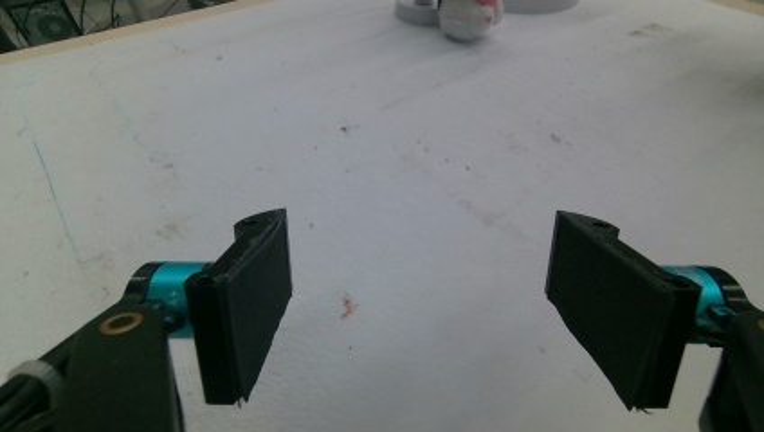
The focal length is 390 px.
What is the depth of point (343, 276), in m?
0.19
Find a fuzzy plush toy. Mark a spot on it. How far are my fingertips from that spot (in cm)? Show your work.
Where the fingertips would meet: pixel (417, 237), depth ≈ 11.2 cm
Fuzzy plush toy: pixel (456, 22), depth ≈ 34.8 cm
Ahead = object depth - fingertip depth = 34.8 - 11.2 = 23.6 cm
Right of the fingertips ≈ 5.8 cm
Down from the fingertips ≈ -17.9 cm
Distance = √(ahead² + right² + down²) = √(23.6² + 5.8² + (-17.9)²) = 30.2 cm
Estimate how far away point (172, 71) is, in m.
0.32
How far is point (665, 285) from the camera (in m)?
0.07
